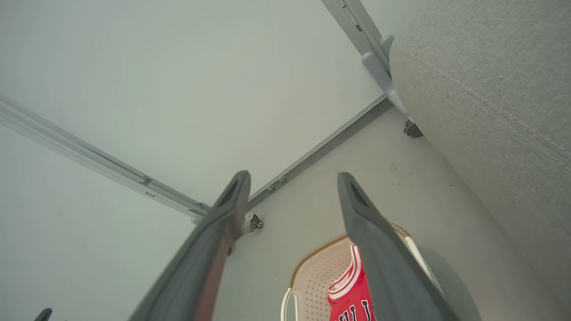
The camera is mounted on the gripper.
[INFO] the surface at column 85, row 122/the surface at column 510, row 34 farther from lens: The surface at column 85, row 122
[INFO] the surface at column 524, row 191/the surface at column 261, row 306 farther from lens: The surface at column 261, row 306
[INFO] the surface at column 202, row 243/the surface at column 369, row 133 farther from lens: The surface at column 369, row 133
[INFO] the surface at column 139, row 255 z-depth: 29.4in
